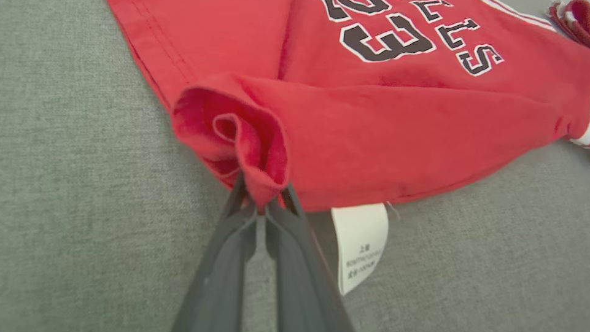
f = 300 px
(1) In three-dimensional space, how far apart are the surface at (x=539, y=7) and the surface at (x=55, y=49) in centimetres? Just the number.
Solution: 53.5
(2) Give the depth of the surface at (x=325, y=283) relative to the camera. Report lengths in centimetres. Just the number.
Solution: 6.5
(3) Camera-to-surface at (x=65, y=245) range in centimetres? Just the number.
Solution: 9.3
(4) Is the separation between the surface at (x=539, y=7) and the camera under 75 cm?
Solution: Yes
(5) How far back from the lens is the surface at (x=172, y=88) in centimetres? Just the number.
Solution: 12.6
